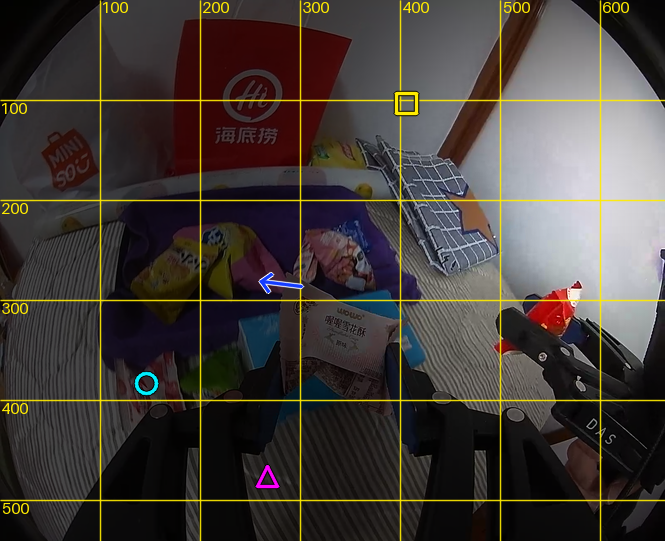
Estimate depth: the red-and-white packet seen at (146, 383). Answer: The depth is 0.158 metres.
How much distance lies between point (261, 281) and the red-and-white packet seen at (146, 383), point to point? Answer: My estimate is 0.148 metres.
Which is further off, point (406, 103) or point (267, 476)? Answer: My answer is point (406, 103).
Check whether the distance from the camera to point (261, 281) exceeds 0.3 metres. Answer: No
